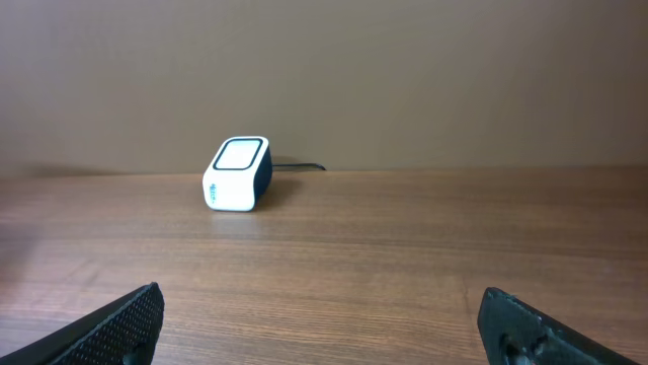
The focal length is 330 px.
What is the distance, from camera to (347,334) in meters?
0.300

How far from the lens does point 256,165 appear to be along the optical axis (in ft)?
1.715

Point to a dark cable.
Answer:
(299, 165)

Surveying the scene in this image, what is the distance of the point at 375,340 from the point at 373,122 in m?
0.389

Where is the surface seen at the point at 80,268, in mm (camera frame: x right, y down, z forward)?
(-321, 116, 433)

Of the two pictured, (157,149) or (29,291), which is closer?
(29,291)

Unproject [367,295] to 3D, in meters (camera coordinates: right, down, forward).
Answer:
(0.048, 0.119, 0.341)

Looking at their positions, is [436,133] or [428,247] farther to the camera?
[436,133]

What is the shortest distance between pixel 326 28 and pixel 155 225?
1.369ft

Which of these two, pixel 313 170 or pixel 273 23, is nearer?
pixel 273 23

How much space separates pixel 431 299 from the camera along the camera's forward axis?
12.87 inches

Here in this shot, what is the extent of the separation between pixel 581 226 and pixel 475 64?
0.279 m

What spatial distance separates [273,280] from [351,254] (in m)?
0.099

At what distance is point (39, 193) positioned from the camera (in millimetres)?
685

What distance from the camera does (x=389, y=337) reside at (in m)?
0.293

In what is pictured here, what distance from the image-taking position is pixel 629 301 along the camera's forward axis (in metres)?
0.302

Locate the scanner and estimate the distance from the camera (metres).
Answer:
(236,173), 0.515 metres

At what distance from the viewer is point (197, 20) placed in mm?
557

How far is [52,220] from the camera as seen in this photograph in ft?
1.866
